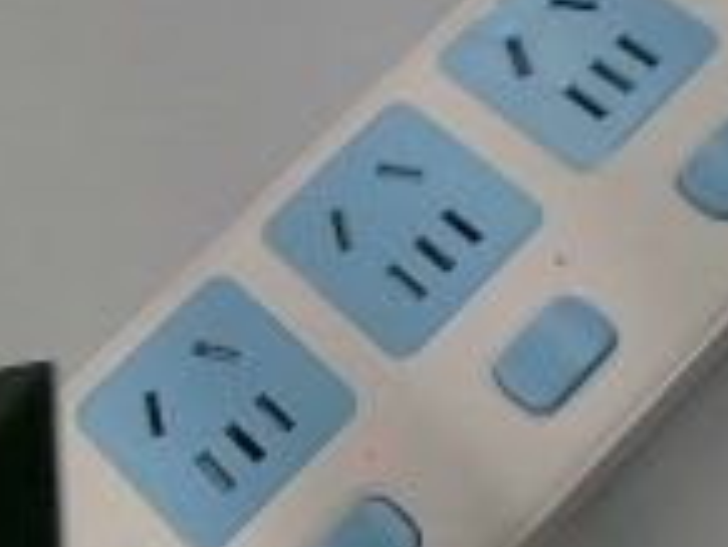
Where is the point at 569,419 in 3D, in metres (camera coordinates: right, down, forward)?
(0.030, 0.022, 0.162)

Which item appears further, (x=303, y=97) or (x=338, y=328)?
(x=303, y=97)

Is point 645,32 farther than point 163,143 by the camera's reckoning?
No

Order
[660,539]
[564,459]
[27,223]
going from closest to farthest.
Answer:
1. [564,459]
2. [660,539]
3. [27,223]

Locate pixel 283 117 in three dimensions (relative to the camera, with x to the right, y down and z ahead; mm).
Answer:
(-16, -31, 223)

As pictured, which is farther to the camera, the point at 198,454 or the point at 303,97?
the point at 303,97

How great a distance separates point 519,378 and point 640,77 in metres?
0.055

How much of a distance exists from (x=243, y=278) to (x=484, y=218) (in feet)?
0.131

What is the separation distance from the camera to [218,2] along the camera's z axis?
0.237 meters

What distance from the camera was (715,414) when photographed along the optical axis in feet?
0.615

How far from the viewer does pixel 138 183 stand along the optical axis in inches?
8.77

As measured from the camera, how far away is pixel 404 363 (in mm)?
168

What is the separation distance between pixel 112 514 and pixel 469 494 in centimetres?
5.5

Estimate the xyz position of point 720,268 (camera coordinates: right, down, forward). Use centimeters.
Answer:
(5.4, -0.1, 16.8)

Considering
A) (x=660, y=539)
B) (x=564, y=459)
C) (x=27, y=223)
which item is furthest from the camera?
(x=27, y=223)

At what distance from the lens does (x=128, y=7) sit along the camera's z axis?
0.241 meters

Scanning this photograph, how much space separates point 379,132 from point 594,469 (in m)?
0.065

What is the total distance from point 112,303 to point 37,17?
0.074 metres

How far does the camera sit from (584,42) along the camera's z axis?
186 millimetres

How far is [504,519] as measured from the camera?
158 millimetres

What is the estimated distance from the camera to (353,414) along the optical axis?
0.166 metres

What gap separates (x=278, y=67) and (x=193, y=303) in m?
0.070

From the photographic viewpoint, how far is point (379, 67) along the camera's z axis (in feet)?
0.736
